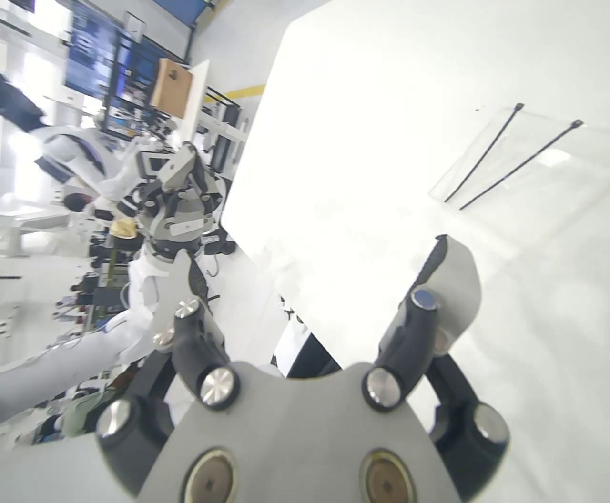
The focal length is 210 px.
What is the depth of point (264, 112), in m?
0.59
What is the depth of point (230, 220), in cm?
64.7
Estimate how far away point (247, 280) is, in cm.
177.3
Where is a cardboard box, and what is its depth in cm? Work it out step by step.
Position in the image: (172, 86)
Opposite edges: (166, 112), (177, 63)
Apparent size = √((177 − 166)² + (112 − 63)²) = 50 px
Physical size ≈ 31.4 cm
Depth = focal length × physical size / apparent size = 210 × 31.4 / 50 = 131.9 cm
